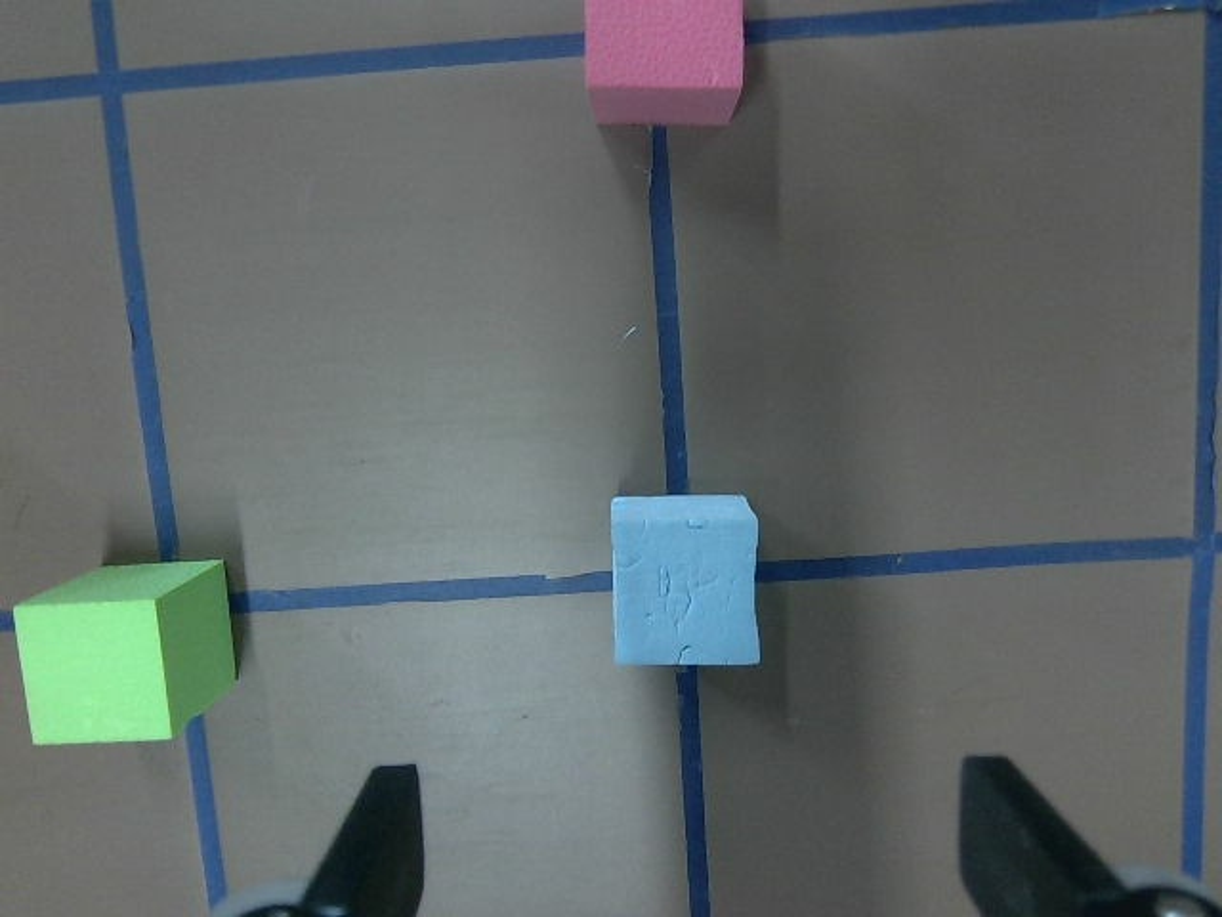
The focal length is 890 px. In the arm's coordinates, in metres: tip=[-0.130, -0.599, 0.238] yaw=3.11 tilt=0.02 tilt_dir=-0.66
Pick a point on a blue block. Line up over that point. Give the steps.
Blue block: at (684, 549)
Going straight down, the gripper lands at: (659, 557)
Gap right in the image ≈ 0.010 m
Gap up in the image ≈ 0.003 m
Image right, in the arm's axes = (cos(yaw), sin(yaw)) = (cos(3.11), sin(3.11)) = (-1.000, 0.032)
Image up, in the arm's axes = (-sin(yaw), cos(yaw)) = (-0.032, -1.000)
Move = gap right × image right + gap up × image up = 0.010 × (-1.000, 0.032) + 0.003 × (-0.032, -1.000) = (-0.010, -0.003) m
Goal = tip + move = (-0.130, -0.599) + (-0.010, -0.003) = (-0.140, -0.602) m
Distance to move = √((-0.010)² + (-0.003)²) = 0.010 m
Lined up to begin with (within 0.02 m)? 0.010 < 0.02, so yes
